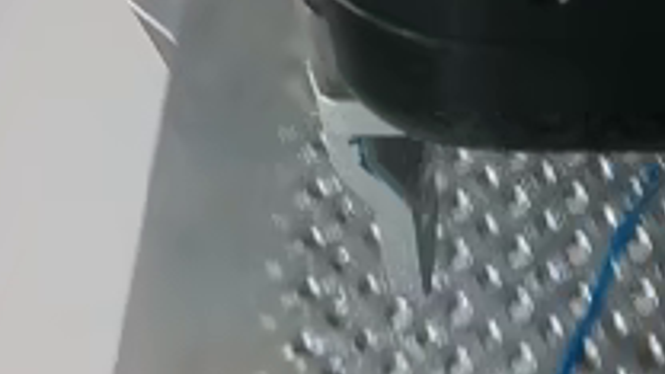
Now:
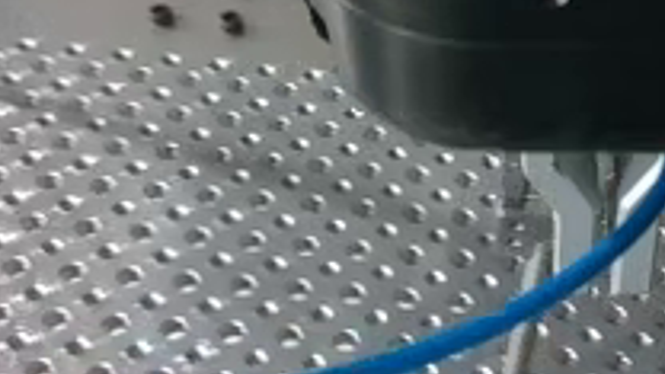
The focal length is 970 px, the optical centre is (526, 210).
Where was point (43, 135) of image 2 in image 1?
out of view
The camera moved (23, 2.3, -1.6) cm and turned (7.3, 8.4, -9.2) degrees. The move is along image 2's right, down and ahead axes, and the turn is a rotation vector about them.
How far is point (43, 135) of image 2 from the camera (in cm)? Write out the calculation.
Match in image 1: out of view, so can't triangulate
Estimated depth ≈ 39.0 cm
